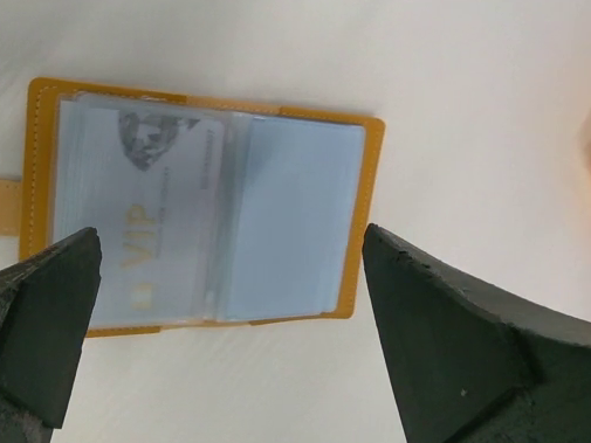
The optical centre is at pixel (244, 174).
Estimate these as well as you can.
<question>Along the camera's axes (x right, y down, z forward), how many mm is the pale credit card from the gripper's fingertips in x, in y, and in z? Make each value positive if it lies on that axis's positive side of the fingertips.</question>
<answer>(-36, -22, 32)</answer>
